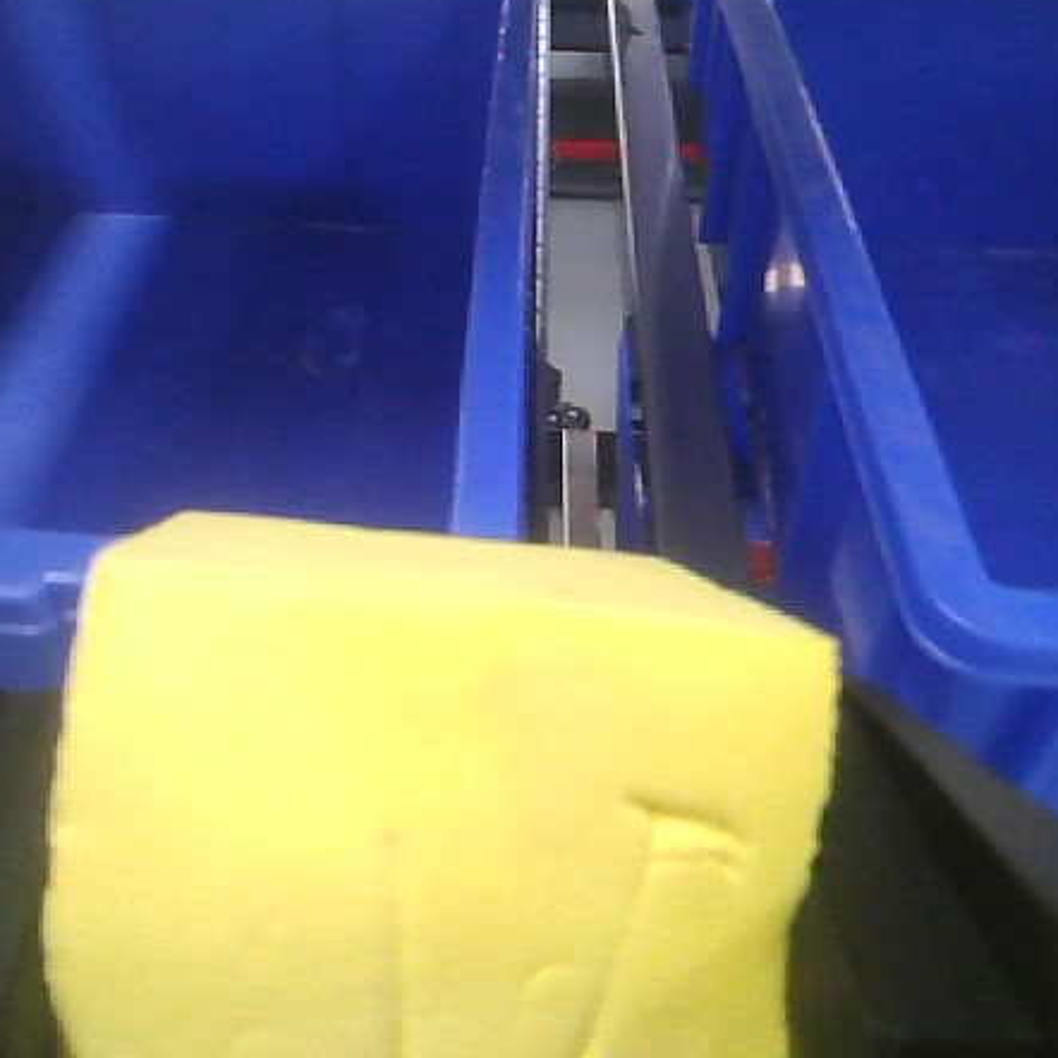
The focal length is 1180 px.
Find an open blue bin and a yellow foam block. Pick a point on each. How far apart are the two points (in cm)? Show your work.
Open blue bin: pixel (209, 317), depth: about 66.6 cm
Yellow foam block: pixel (434, 798), depth: about 7.8 cm
Offset across the image: about 15.2 cm
Depth offset = 66.6 - 7.8 = 58.8 cm
Straight-line distance = sqrt(offset across the image^2 + depth offset^2) = sqrt(15.2^2 + 58.8^2) = 60.7 cm
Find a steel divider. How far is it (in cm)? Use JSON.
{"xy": [673, 388], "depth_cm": 56.1}
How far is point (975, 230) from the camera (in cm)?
69.2
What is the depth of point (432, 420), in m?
0.595
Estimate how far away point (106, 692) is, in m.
0.079
